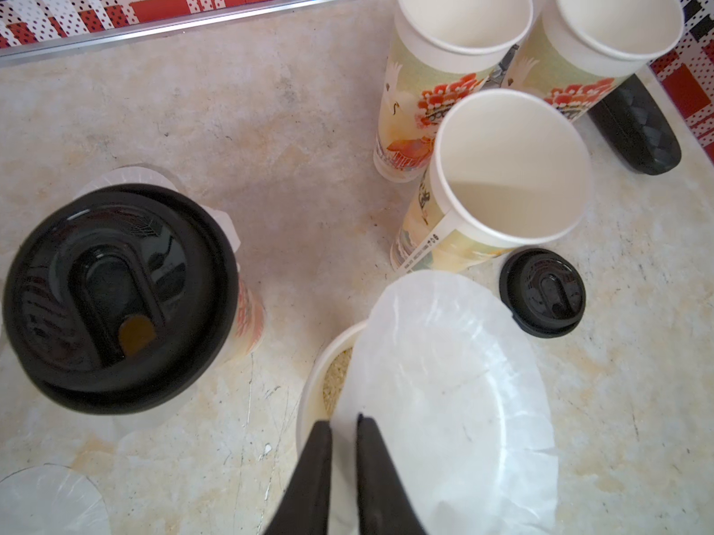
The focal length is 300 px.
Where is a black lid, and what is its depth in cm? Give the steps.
Pixel: (121, 288)
Edge pixels: (69, 204), (176, 394)
Span in the image = sqrt((176 - 69)**2 + (394 - 204)**2) = 218 px
Actual span ~ 8.1 cm
Depth = focal length * actual span / span in the image = 300 * 8.1 / 218 = 11.1 cm
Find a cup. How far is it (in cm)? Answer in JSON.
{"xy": [442, 58], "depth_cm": 18.8}
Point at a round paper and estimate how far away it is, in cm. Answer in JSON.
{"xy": [47, 500], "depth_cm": 24.6}
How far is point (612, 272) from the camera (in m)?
0.341
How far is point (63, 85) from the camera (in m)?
0.344
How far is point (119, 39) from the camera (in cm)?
38.4
